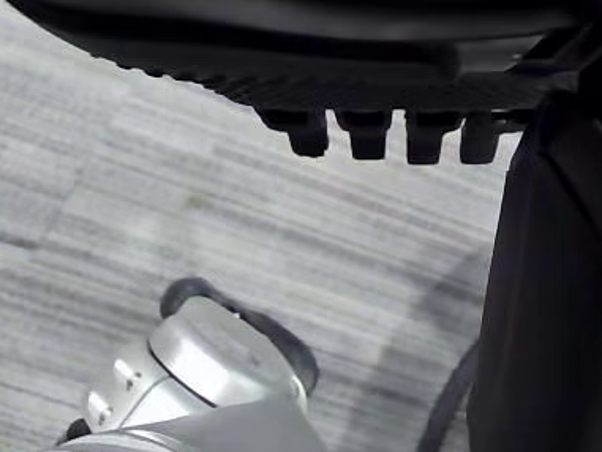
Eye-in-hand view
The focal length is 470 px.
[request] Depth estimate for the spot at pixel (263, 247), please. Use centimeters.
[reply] 62.6 centimeters
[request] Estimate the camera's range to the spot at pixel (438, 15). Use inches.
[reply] 2.0 inches
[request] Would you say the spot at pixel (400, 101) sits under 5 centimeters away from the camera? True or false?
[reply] False
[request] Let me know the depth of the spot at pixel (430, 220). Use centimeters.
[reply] 64.1 centimeters
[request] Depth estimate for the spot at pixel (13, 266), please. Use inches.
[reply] 24.2 inches
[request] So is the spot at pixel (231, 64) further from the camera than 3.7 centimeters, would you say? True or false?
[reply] True
